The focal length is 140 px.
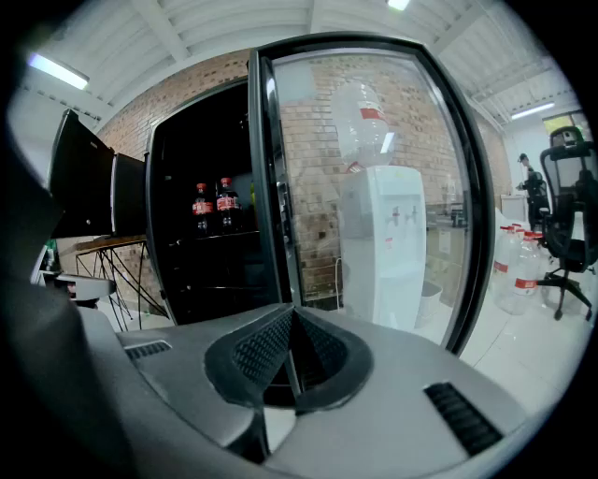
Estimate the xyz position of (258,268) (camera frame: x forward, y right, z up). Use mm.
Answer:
(672, -203, -152)

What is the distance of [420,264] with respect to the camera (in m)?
0.455

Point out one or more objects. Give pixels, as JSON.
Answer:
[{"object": "swung-out door", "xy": [374, 179]}, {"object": "white water dispenser", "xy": [389, 243]}, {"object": "black office chair", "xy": [564, 214]}]

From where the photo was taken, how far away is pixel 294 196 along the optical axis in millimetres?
933

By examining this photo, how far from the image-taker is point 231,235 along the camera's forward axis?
506 mm

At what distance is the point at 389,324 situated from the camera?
47.7 cm

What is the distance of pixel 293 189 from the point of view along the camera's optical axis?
92.0cm

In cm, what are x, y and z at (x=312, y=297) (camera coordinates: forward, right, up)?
(99.9, 9.6, -44.4)

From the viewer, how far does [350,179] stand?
0.521 metres

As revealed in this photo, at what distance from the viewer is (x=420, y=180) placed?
42.3cm

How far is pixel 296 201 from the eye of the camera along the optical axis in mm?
945
